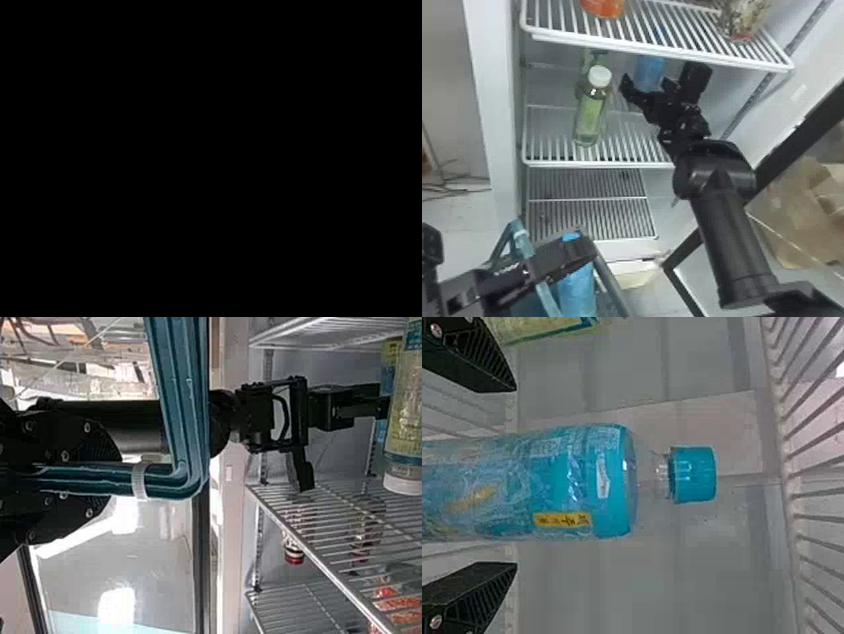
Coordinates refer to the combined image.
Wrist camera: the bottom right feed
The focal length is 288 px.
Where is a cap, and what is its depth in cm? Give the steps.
Position in the image: (695, 476)
Edge pixels: (691, 447), (693, 501)
Size in pixels = √((693 − 691)² + (501 − 447)²) = 54 px
Real size ≈ 2.8 cm
Distance from the camera = focal length × real size ÷ size in pixels = 288 × 2.8 ÷ 54 = 14.9 cm
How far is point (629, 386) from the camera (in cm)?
32.9
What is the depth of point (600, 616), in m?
0.309
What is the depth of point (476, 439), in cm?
16.3
